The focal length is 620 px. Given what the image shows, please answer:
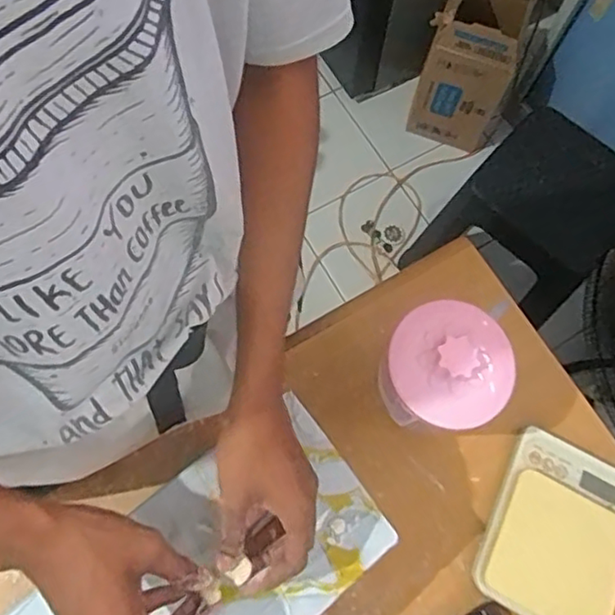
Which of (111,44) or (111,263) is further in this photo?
(111,263)

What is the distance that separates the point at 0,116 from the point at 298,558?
1.312ft

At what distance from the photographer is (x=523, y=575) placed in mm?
669

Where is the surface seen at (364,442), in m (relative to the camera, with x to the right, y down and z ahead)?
(0.065, 0.145, 0.736)

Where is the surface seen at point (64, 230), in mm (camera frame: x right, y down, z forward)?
(-113, -38, 284)

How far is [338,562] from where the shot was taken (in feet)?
1.840

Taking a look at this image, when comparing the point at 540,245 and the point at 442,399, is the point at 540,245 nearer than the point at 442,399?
No

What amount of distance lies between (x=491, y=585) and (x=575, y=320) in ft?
2.830

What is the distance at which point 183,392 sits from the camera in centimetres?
52.7

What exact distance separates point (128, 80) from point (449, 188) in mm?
1417

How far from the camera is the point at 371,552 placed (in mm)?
562

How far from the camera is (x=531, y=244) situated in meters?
1.138

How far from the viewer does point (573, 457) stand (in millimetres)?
714

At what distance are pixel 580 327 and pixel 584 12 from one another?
68.8cm

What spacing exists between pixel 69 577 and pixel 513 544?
0.439 m

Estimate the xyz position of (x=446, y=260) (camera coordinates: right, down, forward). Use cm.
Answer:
(17.8, -6.5, 78.4)

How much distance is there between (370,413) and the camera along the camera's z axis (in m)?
0.745

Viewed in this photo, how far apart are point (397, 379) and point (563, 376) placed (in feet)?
0.850

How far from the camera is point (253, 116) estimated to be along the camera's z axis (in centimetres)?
39.9

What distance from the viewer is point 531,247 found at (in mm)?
1139

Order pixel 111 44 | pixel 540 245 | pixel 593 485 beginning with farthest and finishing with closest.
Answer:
pixel 540 245 > pixel 593 485 > pixel 111 44

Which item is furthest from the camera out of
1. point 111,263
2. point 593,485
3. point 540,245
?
point 540,245
